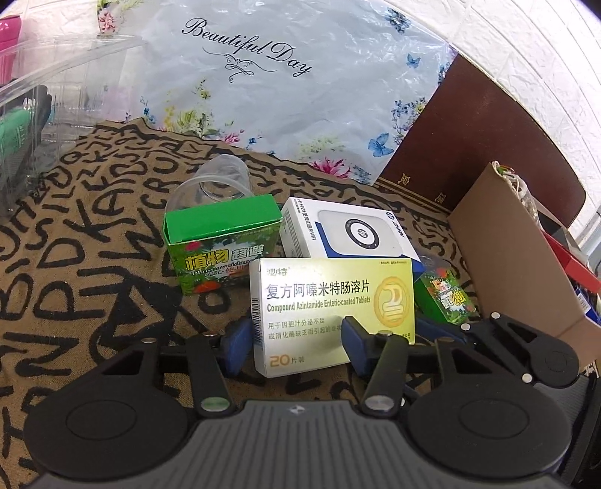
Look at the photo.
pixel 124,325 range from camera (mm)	136
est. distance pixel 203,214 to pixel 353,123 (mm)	268
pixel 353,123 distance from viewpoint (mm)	322
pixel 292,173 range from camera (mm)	319
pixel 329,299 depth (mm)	154
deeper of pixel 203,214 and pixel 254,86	pixel 254,86
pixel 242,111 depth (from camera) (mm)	317
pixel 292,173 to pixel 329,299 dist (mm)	206
